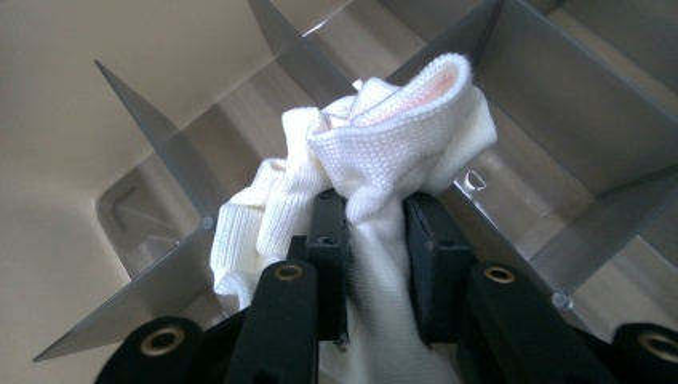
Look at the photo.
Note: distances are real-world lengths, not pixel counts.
Prompt: So how far is the spot at pixel 378,47 from the spot at pixel 234,122?
Response: approximately 7.7 centimetres

Prompt: How far is the spot at pixel 530,192 from the spot at pixel 271,98?
Response: approximately 12.1 centimetres

Prompt: Camera-to-spot at pixel 378,47 range?
Response: approximately 16.6 centimetres

Prompt: Quick one: depth of the spot at pixel 271,98?
Response: approximately 16.5 centimetres

Prompt: How much further from the lens than the spot at pixel 534,239 is the spot at pixel 234,122?
Response: approximately 2.8 centimetres

Prompt: Is it the spot at pixel 277,114 or the spot at pixel 606,277 that's closer to the camera?
Response: the spot at pixel 606,277

